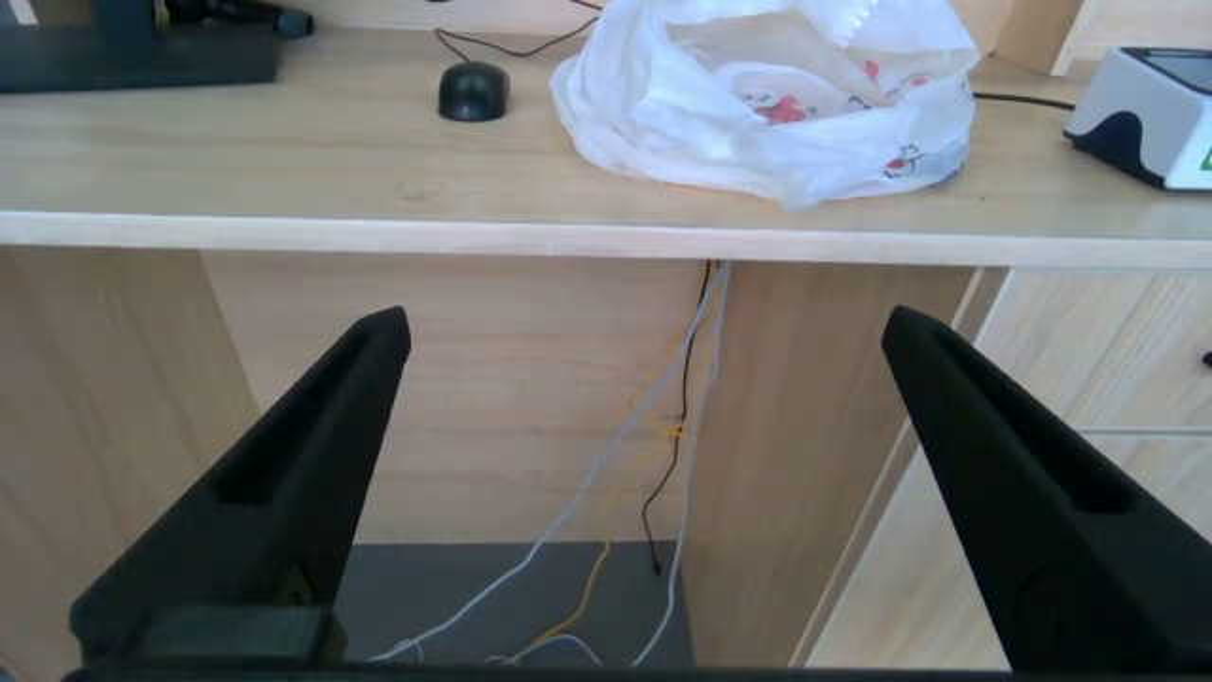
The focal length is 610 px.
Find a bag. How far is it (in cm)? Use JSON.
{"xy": [788, 101], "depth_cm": 47.6}
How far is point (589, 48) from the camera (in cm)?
38.1
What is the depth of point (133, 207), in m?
0.311
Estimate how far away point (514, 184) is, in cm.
35.7
